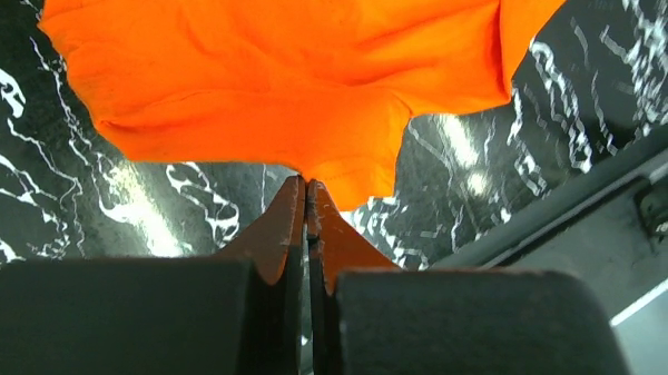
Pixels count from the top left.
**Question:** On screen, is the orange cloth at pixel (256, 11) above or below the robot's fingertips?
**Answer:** Above.

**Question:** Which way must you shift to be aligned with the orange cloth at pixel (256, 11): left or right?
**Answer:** Left.

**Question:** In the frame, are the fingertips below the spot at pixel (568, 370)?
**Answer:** No.

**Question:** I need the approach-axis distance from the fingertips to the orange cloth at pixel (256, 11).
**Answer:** About 21.3 centimetres.

